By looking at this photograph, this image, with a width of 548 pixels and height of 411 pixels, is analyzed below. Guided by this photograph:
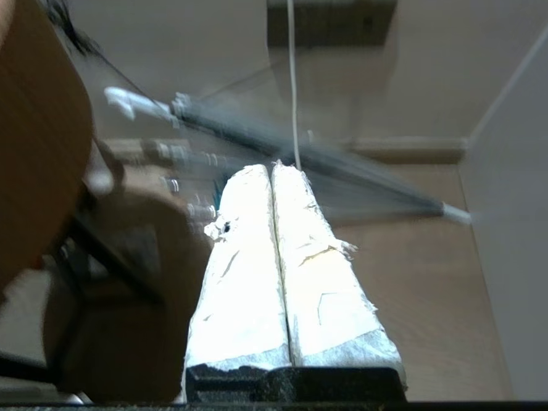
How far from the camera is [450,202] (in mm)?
868

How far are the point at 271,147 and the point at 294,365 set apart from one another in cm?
66.3

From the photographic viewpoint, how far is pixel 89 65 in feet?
2.09

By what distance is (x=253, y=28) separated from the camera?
1.929ft

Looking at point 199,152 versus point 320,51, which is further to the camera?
point 199,152

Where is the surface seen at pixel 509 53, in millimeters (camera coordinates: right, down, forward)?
(361, -235, 641)

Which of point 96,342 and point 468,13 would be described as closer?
point 468,13

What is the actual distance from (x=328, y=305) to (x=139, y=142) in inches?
32.79

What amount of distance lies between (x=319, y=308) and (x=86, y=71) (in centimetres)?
70.4

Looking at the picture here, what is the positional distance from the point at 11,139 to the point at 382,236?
69.7cm

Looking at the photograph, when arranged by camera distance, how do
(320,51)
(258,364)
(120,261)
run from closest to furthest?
1. (258,364)
2. (120,261)
3. (320,51)

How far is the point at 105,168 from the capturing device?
869 millimetres

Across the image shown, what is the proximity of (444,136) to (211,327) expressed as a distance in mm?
856

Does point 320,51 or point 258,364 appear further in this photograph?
point 320,51

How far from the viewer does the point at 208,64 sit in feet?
2.12

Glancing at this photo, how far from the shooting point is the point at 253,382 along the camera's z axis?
0.07m

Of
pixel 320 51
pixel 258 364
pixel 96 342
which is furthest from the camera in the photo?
pixel 96 342

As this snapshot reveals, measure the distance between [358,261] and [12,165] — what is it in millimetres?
657

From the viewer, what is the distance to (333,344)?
0.07 meters

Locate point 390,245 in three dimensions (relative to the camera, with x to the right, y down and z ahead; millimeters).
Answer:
(230, 81, 816)

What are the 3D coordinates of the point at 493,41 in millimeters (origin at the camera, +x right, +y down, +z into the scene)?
(325, -245, 618)

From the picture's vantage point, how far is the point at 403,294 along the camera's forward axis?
30.79 inches

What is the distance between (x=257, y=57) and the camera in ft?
2.09
